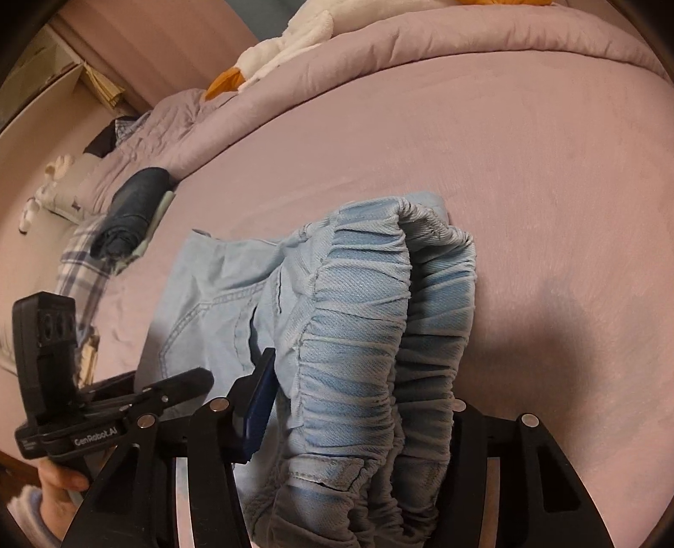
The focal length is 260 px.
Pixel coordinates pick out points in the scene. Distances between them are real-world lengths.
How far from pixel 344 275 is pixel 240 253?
0.428 feet

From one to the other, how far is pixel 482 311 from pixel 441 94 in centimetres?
24.4

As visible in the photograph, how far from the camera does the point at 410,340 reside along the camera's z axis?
3.45 inches

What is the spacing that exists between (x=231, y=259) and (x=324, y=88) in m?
0.358

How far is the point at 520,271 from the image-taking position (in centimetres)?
10.7

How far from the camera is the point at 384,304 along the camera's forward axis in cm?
7.0

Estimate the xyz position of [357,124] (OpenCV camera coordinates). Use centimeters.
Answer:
(2.3, -16.6, 25.8)

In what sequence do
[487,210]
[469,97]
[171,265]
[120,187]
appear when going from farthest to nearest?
1. [120,187]
2. [171,265]
3. [469,97]
4. [487,210]

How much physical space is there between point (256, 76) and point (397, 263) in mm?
618

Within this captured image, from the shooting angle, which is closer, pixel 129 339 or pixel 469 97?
pixel 469 97

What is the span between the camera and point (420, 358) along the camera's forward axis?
8.4 centimetres

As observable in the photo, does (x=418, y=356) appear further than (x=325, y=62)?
No

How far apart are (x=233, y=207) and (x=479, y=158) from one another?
0.869 ft

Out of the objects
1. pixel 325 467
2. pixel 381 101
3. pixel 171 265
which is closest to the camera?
pixel 325 467

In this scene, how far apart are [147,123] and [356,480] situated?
1.393m

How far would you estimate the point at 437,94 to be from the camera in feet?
0.732

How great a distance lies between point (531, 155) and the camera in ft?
0.442

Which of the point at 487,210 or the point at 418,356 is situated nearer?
the point at 418,356

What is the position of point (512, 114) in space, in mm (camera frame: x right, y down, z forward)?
(153, -143, 161)

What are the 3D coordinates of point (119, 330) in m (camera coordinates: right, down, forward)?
(-0.373, 0.091, 0.327)

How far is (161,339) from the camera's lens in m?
0.176

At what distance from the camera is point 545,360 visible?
0.271 feet

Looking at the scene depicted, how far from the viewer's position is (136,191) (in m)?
0.441
